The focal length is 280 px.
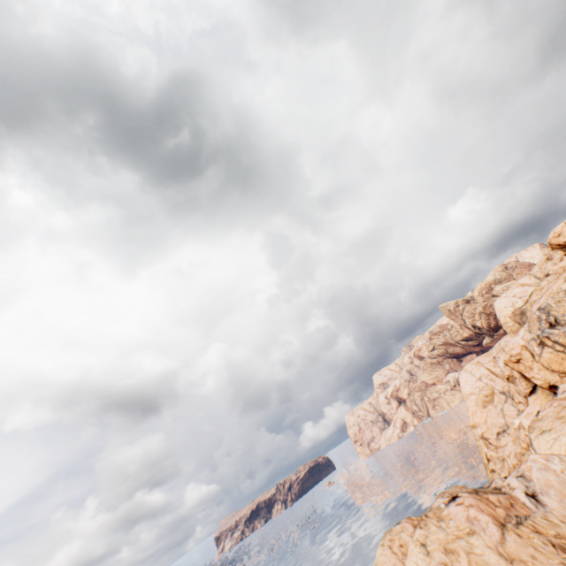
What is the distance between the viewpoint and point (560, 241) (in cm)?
5988

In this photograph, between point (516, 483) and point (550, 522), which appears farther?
point (516, 483)

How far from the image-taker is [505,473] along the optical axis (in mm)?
57656

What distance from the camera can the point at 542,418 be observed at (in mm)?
28609

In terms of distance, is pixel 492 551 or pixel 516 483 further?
pixel 516 483

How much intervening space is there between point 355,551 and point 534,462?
6930cm

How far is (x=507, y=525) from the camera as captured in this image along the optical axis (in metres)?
18.8

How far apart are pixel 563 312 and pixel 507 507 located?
124ft

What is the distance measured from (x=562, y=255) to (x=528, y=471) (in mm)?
57160

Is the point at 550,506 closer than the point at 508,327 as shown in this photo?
Yes

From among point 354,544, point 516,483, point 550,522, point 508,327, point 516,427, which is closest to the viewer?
point 550,522

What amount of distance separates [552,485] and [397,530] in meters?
29.5

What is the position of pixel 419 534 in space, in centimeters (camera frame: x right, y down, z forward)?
(1013, 1866, 2098)

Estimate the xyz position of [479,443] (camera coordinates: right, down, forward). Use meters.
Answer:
(45.72, 37.29, 65.75)

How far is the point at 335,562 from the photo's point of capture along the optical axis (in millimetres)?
70562

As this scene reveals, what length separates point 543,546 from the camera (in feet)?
57.1

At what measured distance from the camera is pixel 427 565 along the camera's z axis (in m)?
18.5

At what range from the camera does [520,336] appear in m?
50.1

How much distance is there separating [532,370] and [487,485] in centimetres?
3436

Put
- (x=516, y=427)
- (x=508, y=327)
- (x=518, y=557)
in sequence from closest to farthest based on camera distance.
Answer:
(x=518, y=557) → (x=516, y=427) → (x=508, y=327)

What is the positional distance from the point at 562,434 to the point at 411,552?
1723 cm

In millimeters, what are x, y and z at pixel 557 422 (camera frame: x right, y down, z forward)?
(25440, 12905, 26219)

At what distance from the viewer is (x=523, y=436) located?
48.7 metres
